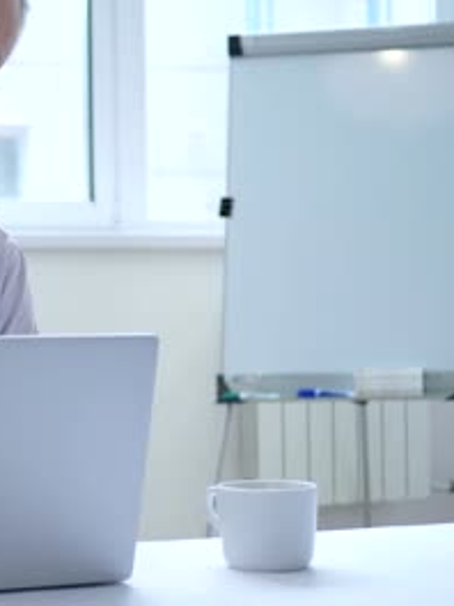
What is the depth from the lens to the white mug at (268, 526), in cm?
230.2
